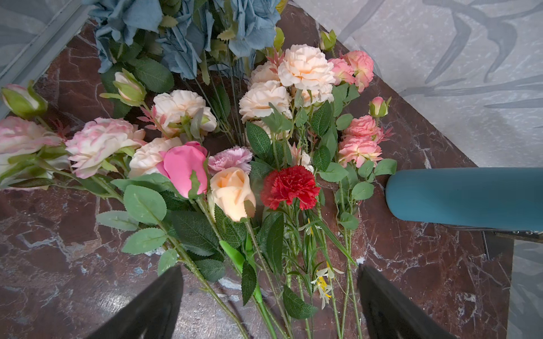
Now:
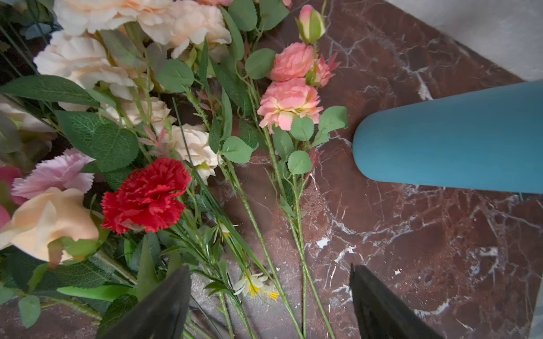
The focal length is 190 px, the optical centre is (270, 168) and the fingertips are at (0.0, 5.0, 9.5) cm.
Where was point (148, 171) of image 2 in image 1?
[295, 171]
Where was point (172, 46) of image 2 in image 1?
[305, 101]
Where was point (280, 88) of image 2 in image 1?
[360, 140]
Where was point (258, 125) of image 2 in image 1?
[337, 160]
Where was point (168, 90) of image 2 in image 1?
[295, 124]
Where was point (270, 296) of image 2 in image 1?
[326, 296]
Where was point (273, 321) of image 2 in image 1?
[319, 324]
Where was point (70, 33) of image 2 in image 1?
[284, 84]
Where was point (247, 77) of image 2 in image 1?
[336, 128]
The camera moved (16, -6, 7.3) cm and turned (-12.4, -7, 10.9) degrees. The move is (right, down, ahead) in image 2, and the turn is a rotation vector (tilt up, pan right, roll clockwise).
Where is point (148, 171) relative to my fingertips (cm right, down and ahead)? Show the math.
Match in image 1: (295, 171)
Lens distortion: small
Corrected for the turn = (295, 171) rotated by (12.4, 7, -10.9) degrees = (316, 122)
Disparity in x = 316 − 148 = 168 px
Pixels from centre = 316 − 270 = 46 px
Depth = (focal length × move right − pixels from centre × move ahead) ÷ disparity = (190 × 16 − 46 × 7.3) ÷ 168 = (3040 − 335.8) ÷ 168 = 2704.2 ÷ 168 = 16.1 cm
Right of the camera = (x − centre x) × depth ÷ focal length = (148 − 270) × 16.1 ÷ 190 = -10.3 cm
Down from the camera = (y − centre y) × depth ÷ focal length = (171 − 168) × 16.1 ÷ 190 = 0.3 cm
Offset = (right, down, depth) − fingertips = (-10.3, 0.3, 16.1) − (0.0, 5.0, 9.5) = (-10.3, -4.7, 6.6) cm
Is that point where the fingertips would close? no
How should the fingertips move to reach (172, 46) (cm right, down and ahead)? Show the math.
Match in image 1: (305, 101)
Lens distortion: small
Corrected for the turn = (305, 101) rotated by (12.4, 7, -10.9) degrees = (315, 39)
Disparity in x = 315 − 172 = 143 px
Pixels from centre = 315 − 270 = 45 px
Depth = (focal length × move right − pixels from centre × move ahead) ÷ disparity = (190 × 16 − 45 × 7.3) ÷ 143 = (3040 − 328.5) ÷ 143 = 2711.5 ÷ 143 = 19.0 cm
Right of the camera ≈ -9.7 cm
Down from the camera ≈ -11.4 cm
Offset = (right, down, depth) − fingertips = (-9.7, -11.4, 19.0) − (0.0, 5.0, 9.5) = (-9.7, -16.4, 9.5) cm
Is that point where the fingertips would close? no
